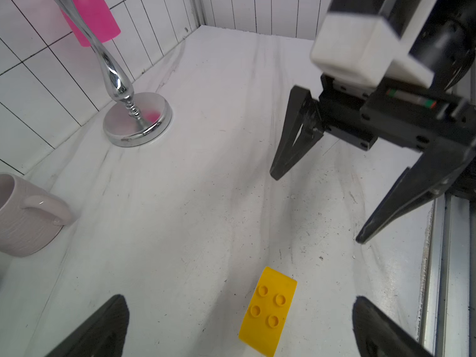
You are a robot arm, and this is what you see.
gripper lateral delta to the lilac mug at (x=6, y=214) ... 31.2 cm left
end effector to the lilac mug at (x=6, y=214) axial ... 17.3 cm
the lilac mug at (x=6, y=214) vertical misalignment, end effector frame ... 6.8 cm down
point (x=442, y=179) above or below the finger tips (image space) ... above
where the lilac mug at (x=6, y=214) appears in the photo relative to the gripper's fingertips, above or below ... above
